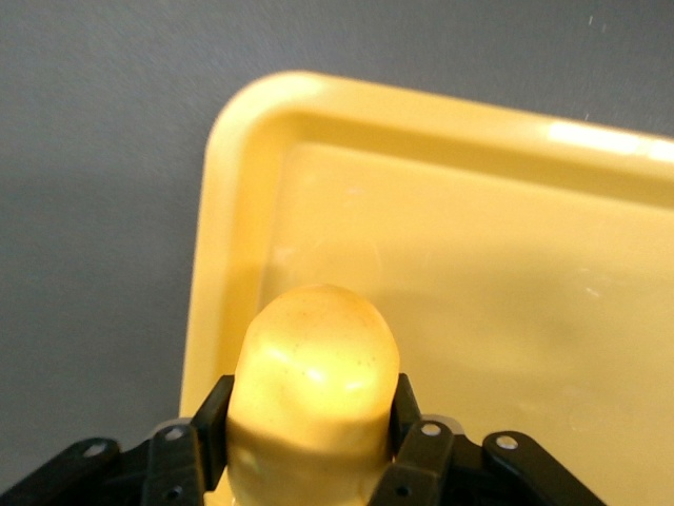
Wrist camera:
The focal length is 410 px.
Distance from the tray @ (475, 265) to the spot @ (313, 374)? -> 10.5 cm.
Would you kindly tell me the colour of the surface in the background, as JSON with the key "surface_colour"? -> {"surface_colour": "dark grey"}
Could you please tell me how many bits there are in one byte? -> Eight bits
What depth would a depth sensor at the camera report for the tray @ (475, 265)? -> 19.4 cm.
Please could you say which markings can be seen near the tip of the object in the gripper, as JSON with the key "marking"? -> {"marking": "small dark specks"}
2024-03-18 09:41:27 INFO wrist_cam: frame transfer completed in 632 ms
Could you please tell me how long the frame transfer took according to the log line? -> The frame transfer took 632 ms.
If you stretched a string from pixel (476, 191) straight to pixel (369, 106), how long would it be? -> 6.5 cm.
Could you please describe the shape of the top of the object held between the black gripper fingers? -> The top of the held object is smoothly rounded, like a dome.
